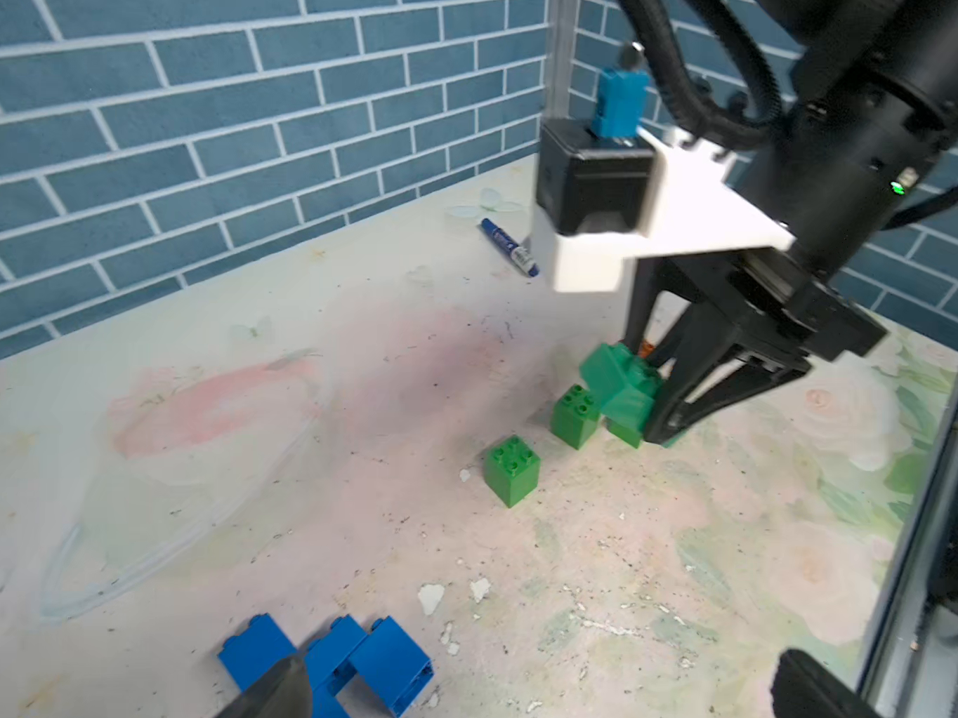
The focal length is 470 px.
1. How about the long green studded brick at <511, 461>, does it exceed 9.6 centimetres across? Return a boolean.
false
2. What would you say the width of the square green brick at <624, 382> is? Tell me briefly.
About 4.1 centimetres across.
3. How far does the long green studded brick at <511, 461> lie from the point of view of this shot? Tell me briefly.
The camera is 36.9 centimetres from the long green studded brick at <511, 461>.
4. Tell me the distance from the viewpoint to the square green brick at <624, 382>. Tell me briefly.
Looks like 22.9 centimetres.
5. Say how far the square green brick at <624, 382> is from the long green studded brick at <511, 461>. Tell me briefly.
It comes to 16.3 centimetres.
